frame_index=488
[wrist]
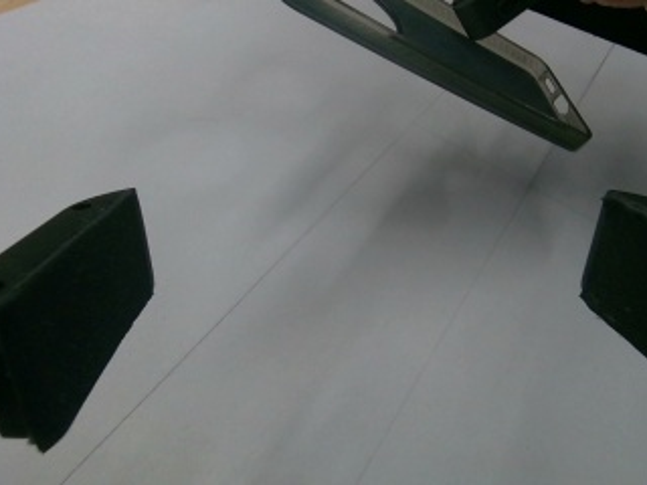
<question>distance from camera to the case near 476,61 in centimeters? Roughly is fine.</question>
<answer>22</answer>
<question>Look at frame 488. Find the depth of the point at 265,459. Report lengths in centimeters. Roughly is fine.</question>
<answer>18</answer>
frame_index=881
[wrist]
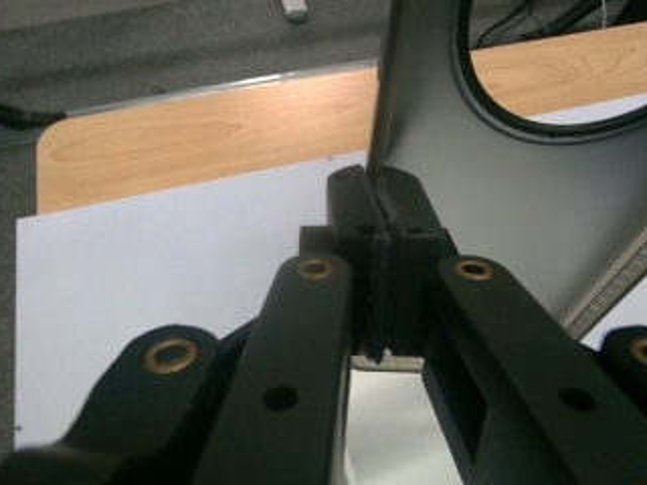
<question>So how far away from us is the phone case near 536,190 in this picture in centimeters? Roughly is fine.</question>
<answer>13</answer>
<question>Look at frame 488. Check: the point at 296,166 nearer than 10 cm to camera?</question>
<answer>No</answer>
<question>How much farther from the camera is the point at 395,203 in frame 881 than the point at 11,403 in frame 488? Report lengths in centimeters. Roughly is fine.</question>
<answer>4</answer>
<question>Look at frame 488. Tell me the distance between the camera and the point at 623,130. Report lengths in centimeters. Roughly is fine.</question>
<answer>34</answer>
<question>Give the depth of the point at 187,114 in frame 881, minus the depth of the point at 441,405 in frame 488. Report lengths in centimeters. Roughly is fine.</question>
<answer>14</answer>
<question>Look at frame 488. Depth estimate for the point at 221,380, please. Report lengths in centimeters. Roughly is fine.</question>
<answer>20</answer>
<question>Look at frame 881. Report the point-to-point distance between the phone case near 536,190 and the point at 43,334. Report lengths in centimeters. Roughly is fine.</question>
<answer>25</answer>
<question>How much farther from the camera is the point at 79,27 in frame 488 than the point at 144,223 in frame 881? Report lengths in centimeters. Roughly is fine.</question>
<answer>6</answer>
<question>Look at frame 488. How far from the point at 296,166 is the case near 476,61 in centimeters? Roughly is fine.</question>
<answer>12</answer>
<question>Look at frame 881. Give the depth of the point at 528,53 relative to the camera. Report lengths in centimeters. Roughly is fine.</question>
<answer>40</answer>
